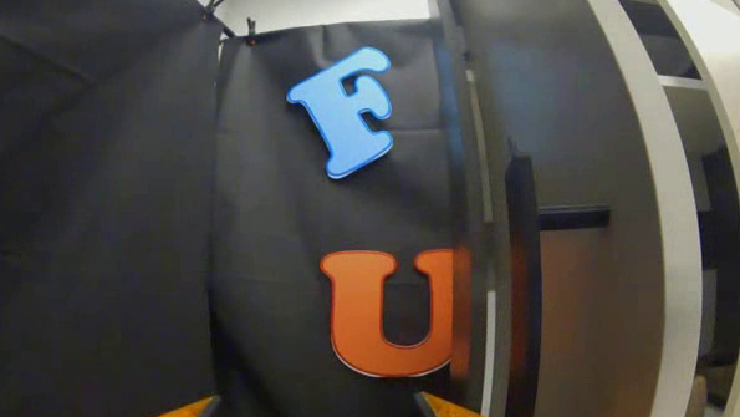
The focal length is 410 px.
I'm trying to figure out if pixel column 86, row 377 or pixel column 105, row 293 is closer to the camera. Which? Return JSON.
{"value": "pixel column 86, row 377"}
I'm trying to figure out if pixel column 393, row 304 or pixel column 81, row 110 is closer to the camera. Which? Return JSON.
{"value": "pixel column 81, row 110"}
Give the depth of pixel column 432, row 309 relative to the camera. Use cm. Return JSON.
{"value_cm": 88.5}
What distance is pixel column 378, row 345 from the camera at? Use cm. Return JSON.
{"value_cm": 85.0}
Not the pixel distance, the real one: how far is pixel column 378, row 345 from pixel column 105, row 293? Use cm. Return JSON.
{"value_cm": 59.0}
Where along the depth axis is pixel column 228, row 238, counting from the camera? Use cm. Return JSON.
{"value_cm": 83.4}
